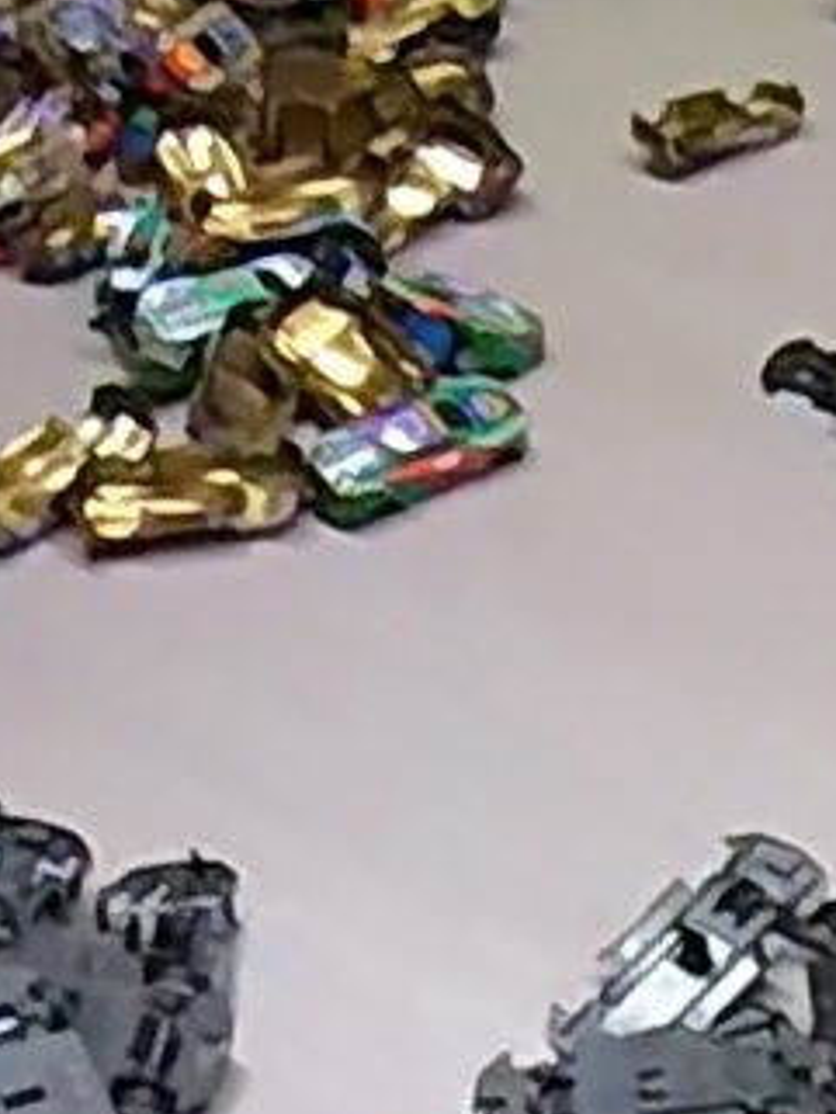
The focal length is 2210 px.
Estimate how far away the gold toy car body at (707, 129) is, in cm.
77.6
